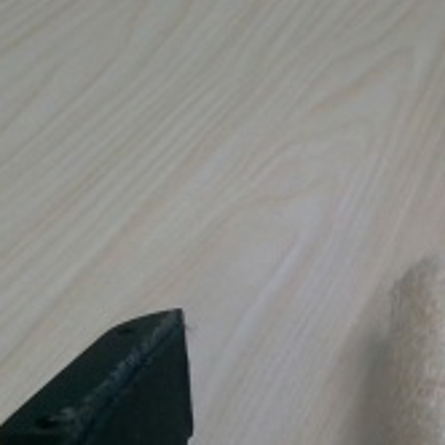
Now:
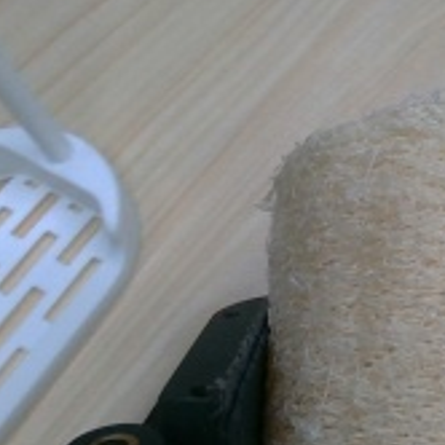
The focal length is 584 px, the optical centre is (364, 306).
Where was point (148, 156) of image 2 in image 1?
out of view
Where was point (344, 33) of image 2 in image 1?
[154, 215]
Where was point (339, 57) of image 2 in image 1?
[147, 239]
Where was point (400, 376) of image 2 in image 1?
moved
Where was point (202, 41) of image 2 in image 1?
[11, 232]
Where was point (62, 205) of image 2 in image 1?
out of view
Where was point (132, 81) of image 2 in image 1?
out of view
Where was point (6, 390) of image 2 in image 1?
out of view
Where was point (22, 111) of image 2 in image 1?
out of view
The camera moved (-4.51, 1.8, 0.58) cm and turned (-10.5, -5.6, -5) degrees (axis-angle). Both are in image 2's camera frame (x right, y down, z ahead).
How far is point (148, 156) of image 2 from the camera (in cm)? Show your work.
Match in image 1: out of view, so can't triangulate
Depth: about 18.7 cm
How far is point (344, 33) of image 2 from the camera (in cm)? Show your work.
Match in image 1: (154, 215)
Lens distortion: small
Without the rotation = (154, 215) rotated by (10.5, 5.6, 5) degrees = (221, 89)
Shift in x = 221 - 344 = -123 px
Pixels from centre = 221 - 364 = -143 px
Depth = (focal length * move right - pixels from centre * move ahead) / shift = (584 * (-4.51) - (-143) * 0.58) / (-123) = (-2633.84 - (-82.94)) / (-123) = -2550.9 / (-123) = 20.7 cm
